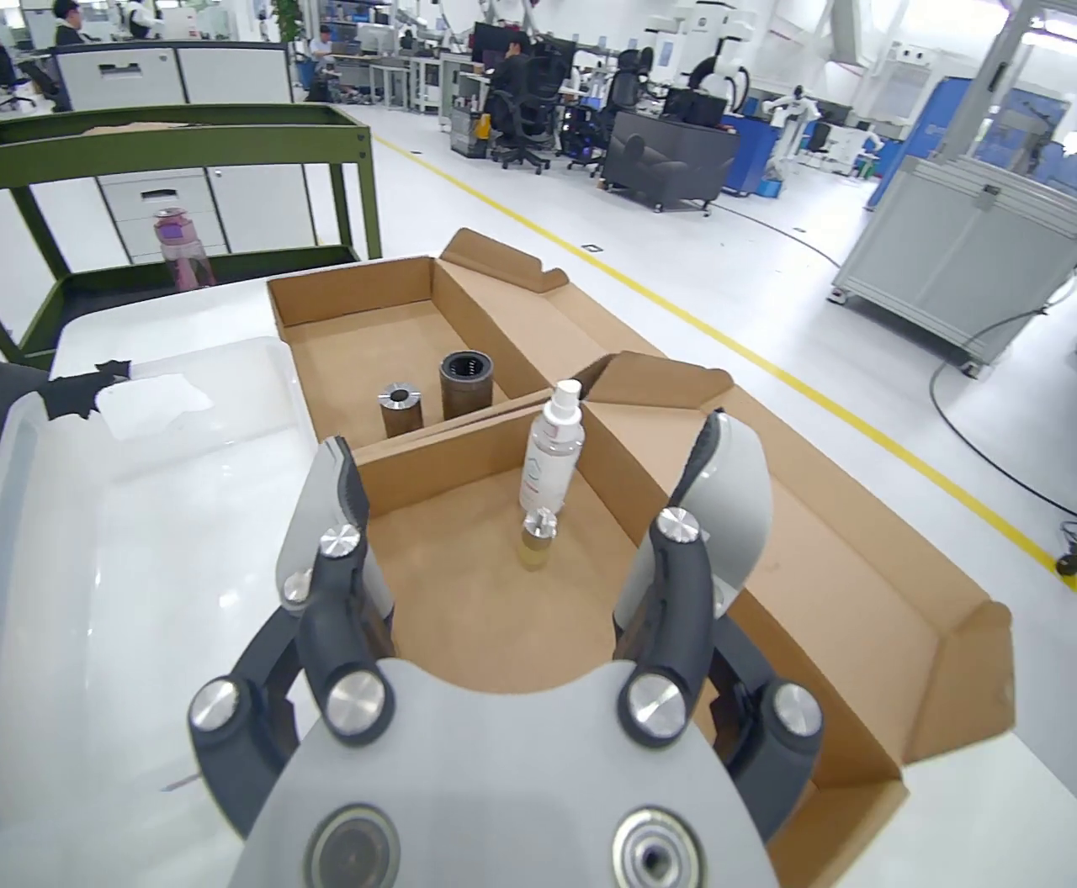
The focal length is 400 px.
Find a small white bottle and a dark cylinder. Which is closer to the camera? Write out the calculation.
Small white bottle: at (555, 442), depth ≈ 28.8 cm
Dark cylinder: at (465, 371), depth ≈ 40.4 cm
Depths: 28.8 < 40.4
Closer: small white bottle
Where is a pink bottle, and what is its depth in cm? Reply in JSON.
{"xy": [181, 248], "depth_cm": 73.6}
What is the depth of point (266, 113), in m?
0.794
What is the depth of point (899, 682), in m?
0.244
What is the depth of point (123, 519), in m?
0.317
